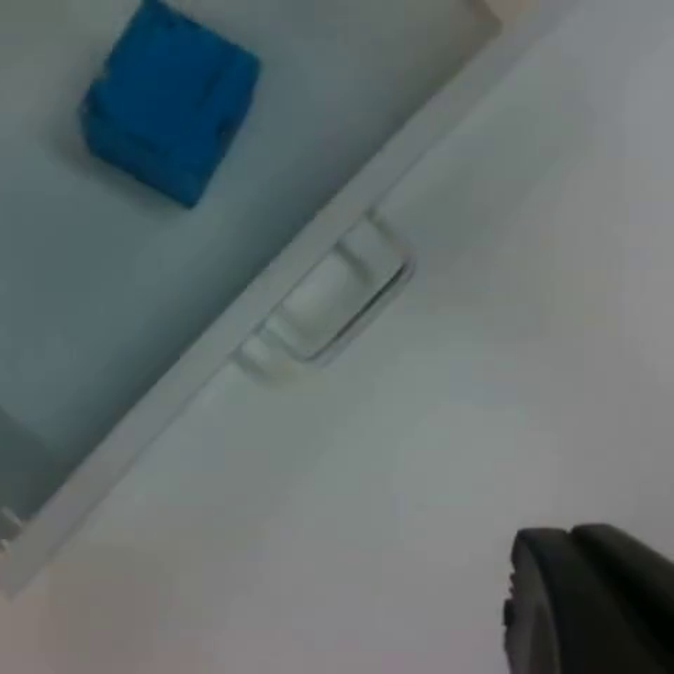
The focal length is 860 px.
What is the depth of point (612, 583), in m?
0.099
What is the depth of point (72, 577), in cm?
33.9
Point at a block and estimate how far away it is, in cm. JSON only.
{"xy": [170, 98], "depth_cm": 32.3}
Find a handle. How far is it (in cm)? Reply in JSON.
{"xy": [330, 301], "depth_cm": 35.9}
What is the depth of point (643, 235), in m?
0.363
